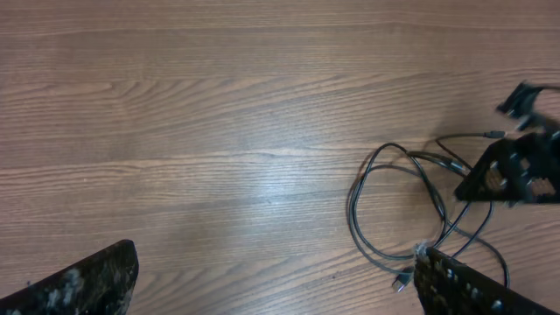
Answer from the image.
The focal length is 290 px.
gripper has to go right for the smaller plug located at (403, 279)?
yes
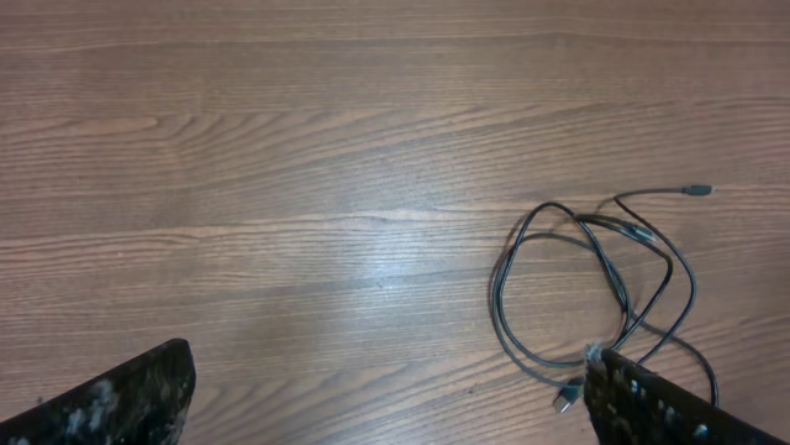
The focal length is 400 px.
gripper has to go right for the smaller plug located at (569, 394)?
yes
